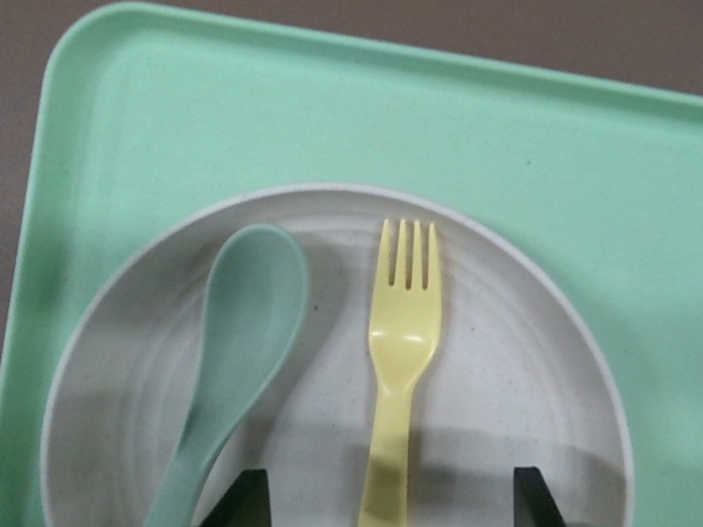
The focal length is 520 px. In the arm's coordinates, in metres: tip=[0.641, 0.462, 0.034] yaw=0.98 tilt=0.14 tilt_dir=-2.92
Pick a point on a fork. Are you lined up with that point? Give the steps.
Fork: pixel (392, 443)
Where the gripper would land: (398, 468)
Gap right in the image ~ -0.002 m
Gap up in the image ~ 0.008 m
Image right, in the arm's axes = (cos(yaw), sin(yaw)) = (cos(0.98), sin(0.98)) = (0.557, 0.830)
Image up, in the arm's axes = (-sin(yaw), cos(yaw)) = (-0.830, 0.557)
Move = gap right * image right + gap up * image up = -0.002 * (0.557, 0.830) + 0.008 * (-0.830, 0.557) = (-0.008, 0.003) m
Goal = tip + move = (0.641, 0.462) + (-0.008, 0.003) = (0.633, 0.465) m
Distance to move = sqrt((-0.008)**2 + 0.003**2) = 0.009 m
Lined up (within 0.02 m)? 0.009 < 0.02, so yes
